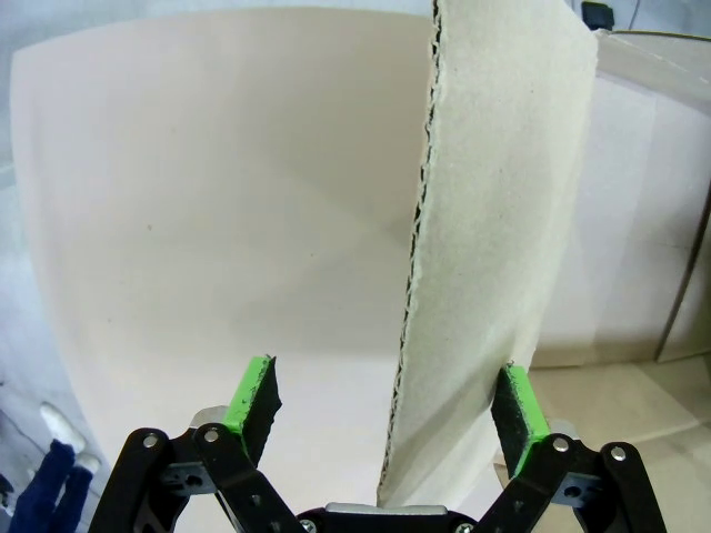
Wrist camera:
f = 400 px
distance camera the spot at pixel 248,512 7.0 cm
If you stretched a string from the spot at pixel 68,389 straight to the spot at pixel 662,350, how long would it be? 191.9 cm
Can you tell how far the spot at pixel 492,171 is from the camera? 8.6 cm
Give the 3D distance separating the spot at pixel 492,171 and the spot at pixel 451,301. 3.2 cm
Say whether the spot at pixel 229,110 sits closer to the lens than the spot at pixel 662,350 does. Yep
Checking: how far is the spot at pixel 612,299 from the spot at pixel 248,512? 33.0 cm
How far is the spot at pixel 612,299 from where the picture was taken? 29.4 cm
